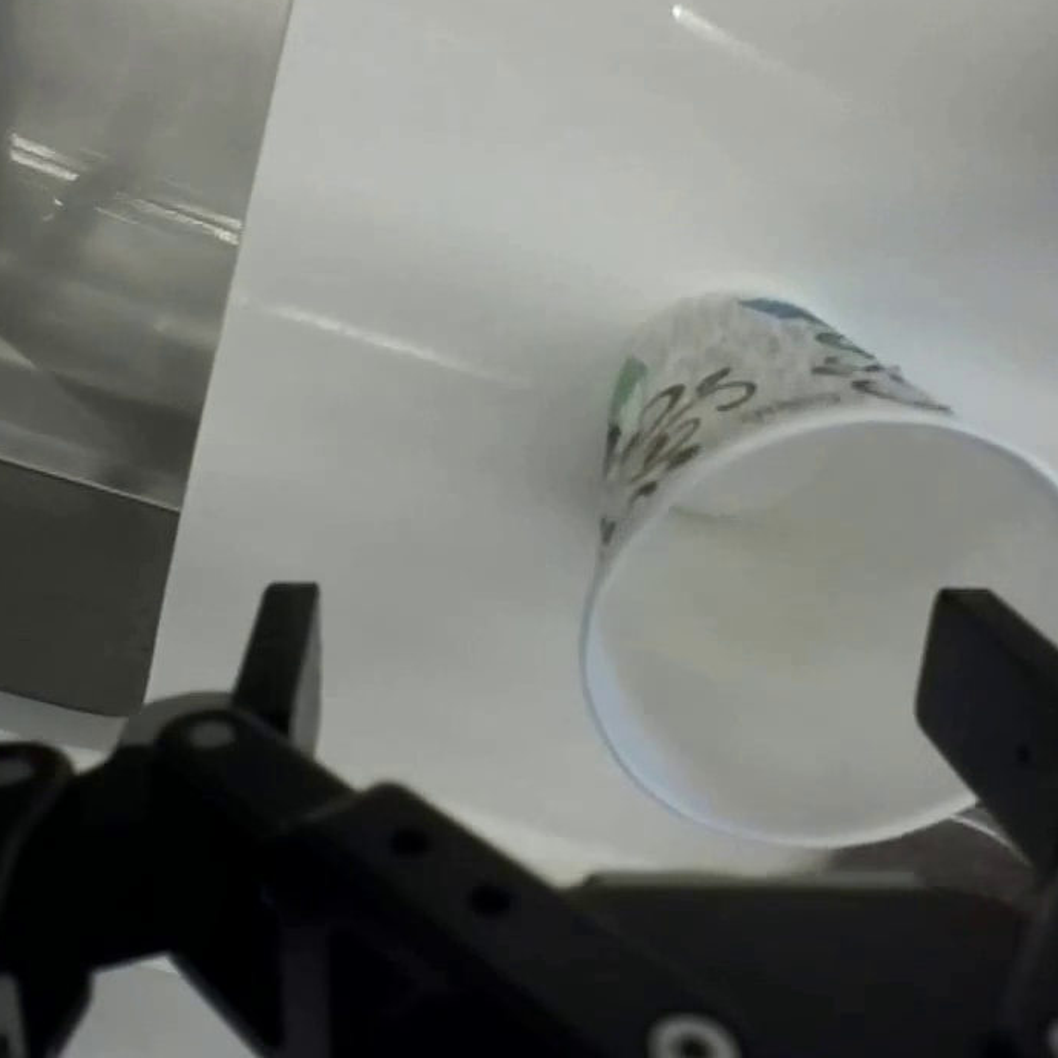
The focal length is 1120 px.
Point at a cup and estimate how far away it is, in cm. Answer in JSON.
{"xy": [810, 496], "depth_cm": 30.1}
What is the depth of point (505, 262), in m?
0.280
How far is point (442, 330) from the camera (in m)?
0.289
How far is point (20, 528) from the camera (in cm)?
47.4
